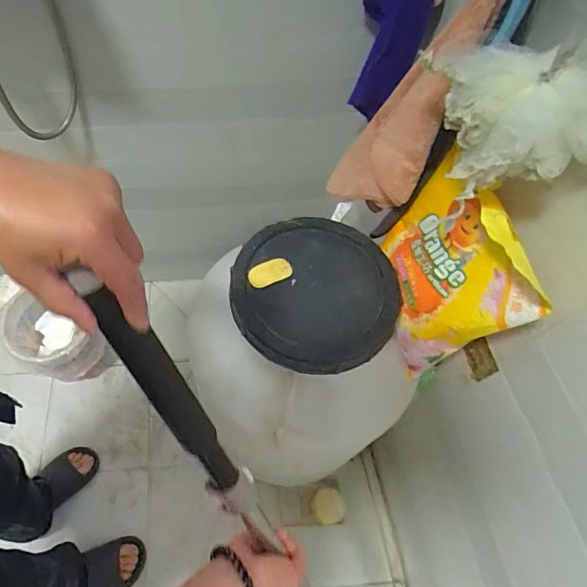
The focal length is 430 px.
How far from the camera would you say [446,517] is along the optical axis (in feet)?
3.76

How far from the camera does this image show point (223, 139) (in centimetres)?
97.5

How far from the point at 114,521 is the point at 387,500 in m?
0.70

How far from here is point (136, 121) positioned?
2.868ft

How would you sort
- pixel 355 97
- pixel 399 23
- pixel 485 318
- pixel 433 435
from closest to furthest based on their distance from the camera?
1. pixel 485 318
2. pixel 399 23
3. pixel 355 97
4. pixel 433 435

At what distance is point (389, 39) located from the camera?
725 mm

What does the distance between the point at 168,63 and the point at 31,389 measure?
100.7cm

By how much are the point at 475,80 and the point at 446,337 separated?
14.40 inches

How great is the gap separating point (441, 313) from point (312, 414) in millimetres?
256

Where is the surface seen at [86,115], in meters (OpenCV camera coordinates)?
(-0.447, -0.386, 0.840)

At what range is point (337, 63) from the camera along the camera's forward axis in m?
0.88

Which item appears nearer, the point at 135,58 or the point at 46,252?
the point at 46,252

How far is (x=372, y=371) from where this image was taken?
73.4 cm

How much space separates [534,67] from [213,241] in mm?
906

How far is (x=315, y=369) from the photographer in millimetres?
679

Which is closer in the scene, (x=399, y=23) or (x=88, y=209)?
(x=88, y=209)

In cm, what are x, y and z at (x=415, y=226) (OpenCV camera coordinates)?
(19.8, -12.0, 77.2)

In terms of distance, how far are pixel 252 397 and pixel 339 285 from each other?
0.794 feet

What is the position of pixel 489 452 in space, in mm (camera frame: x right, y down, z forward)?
(410, 336, 1077)

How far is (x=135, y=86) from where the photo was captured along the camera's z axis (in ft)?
2.63

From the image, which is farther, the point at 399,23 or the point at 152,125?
the point at 152,125

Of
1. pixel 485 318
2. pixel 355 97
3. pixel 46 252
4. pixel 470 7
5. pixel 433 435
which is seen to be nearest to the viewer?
pixel 46 252

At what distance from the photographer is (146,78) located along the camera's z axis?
78.8 cm
